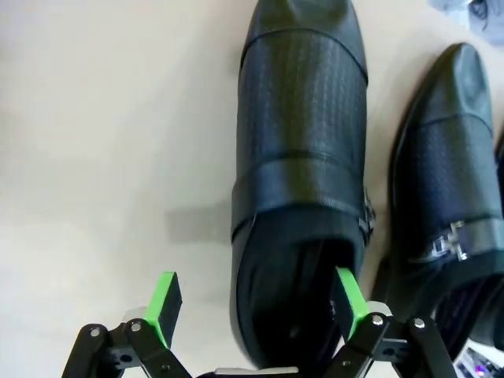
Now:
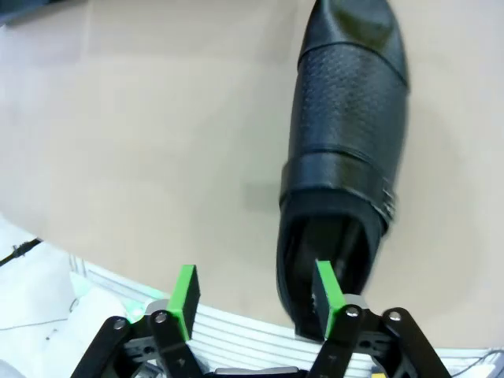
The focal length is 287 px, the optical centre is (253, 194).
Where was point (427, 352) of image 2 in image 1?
on the gripper
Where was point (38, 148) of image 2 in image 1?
out of view
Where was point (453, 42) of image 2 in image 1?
[84, 258]
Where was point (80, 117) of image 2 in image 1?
out of view
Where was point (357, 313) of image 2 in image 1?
on the gripper
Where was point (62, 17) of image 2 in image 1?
out of view
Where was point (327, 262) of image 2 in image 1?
on the gripper
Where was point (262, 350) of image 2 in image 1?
out of view
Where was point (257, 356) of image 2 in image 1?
out of view
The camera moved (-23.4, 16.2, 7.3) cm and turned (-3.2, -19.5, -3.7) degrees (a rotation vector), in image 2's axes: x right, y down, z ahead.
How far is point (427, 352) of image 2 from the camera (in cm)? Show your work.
Match in image 1: it moves with the camera, so can't triangulate
Depth ≈ 7.7 cm
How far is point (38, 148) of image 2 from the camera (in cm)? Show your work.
Match in image 1: out of view, so can't triangulate
Depth ≈ 32.3 cm
